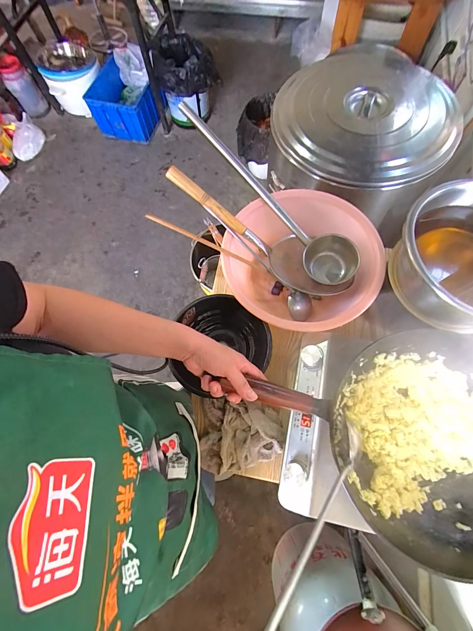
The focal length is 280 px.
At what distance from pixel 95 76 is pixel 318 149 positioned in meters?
2.087

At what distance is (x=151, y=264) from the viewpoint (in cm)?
167.4

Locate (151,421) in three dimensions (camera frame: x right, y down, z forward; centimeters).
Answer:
(-9.8, 12.3, 32.5)

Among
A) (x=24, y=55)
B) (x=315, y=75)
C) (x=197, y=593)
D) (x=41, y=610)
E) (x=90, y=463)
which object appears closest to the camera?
(x=41, y=610)

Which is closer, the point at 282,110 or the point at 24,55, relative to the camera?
the point at 282,110

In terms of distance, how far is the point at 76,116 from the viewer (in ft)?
6.636

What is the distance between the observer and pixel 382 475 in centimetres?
48.5

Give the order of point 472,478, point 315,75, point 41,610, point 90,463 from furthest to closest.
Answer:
1. point 315,75
2. point 472,478
3. point 90,463
4. point 41,610

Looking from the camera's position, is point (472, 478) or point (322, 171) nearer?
point (472, 478)

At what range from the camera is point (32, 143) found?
187.4 centimetres

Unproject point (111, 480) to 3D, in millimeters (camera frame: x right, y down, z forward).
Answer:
(-96, 127, 216)

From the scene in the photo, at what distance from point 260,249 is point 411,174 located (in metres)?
0.472

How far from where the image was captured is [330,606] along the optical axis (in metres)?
0.721

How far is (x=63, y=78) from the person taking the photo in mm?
1918

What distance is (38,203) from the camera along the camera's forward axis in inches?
72.68

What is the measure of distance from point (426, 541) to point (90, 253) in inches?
74.25

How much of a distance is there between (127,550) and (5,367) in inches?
7.33

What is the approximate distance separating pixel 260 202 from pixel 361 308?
13.72 inches

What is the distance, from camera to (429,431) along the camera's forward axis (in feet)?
1.662

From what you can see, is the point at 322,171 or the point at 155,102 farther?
the point at 155,102

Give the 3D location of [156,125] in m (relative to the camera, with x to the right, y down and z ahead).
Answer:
(-0.596, -1.420, 2.104)

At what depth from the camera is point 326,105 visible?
3.027 ft

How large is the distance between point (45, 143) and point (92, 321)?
2.177 m
